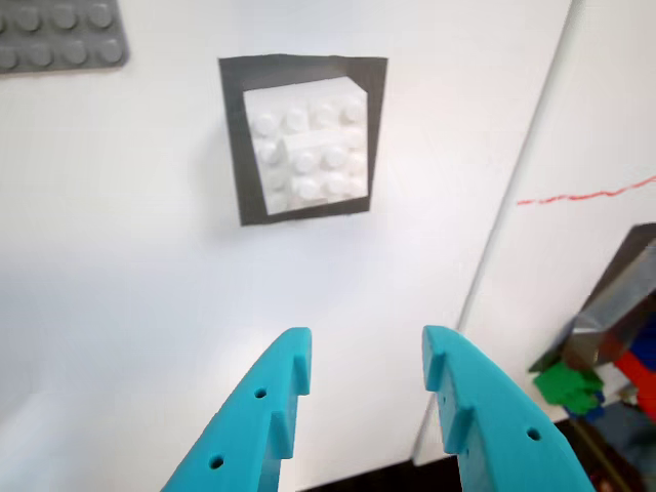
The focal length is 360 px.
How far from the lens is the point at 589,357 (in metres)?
0.220
